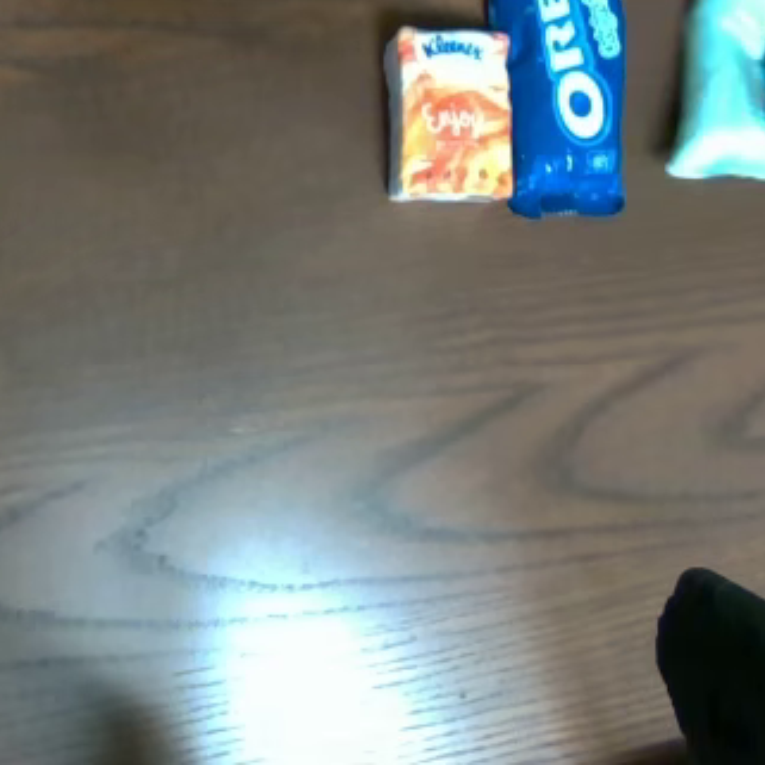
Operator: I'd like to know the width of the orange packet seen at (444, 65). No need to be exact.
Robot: about 0.06m
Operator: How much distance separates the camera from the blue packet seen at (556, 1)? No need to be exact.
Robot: about 0.34m
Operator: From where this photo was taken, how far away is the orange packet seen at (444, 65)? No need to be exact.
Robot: about 0.34m
